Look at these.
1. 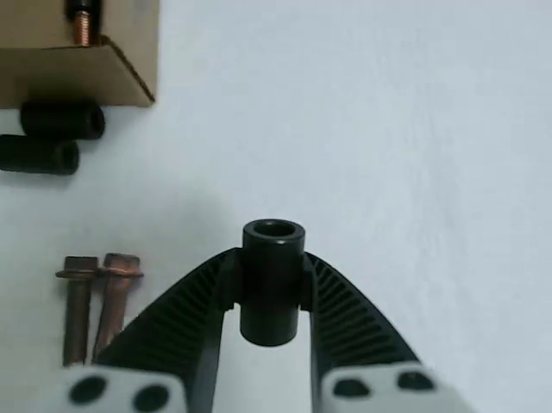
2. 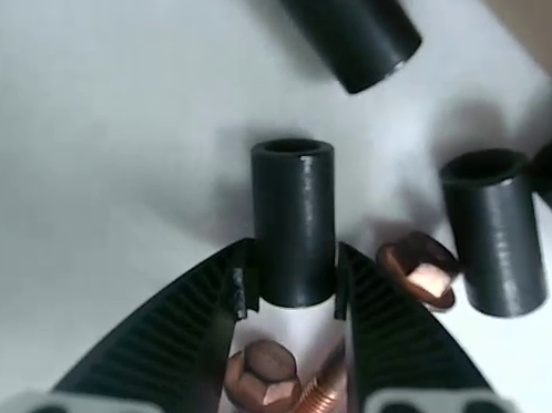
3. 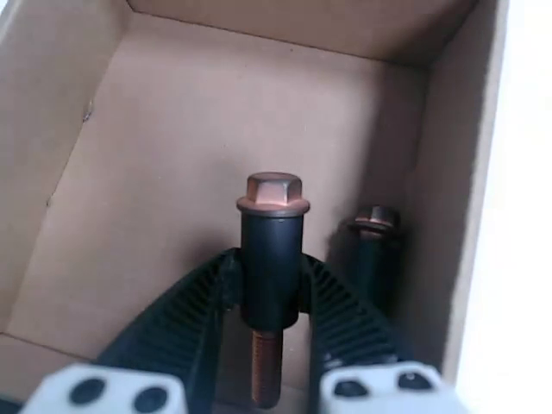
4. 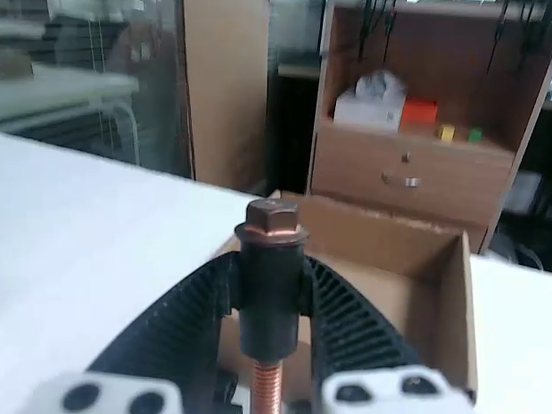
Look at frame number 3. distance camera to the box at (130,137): 0.21 meters
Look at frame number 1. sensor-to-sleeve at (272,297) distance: 0.13 meters
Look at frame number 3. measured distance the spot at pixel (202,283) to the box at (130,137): 0.12 meters
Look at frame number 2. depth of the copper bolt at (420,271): 0.11 meters
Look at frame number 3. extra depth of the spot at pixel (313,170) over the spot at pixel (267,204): 0.08 meters
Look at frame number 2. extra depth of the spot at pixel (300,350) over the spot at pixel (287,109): 0.03 meters
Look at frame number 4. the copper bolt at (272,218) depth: 0.12 meters
